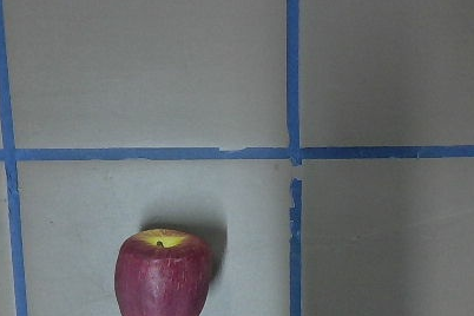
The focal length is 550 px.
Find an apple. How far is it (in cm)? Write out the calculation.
Location: (164, 265)
Edges: (114, 279), (210, 279)
Apparent span = 210 - 114 = 96 px
Physical span ≈ 7.2 cm
Depth = focal length × physical span / apparent span = 550 × 7.2 / 96 = 41.2 cm
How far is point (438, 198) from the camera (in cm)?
46.0
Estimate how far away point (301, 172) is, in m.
0.460
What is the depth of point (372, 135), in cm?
45.3
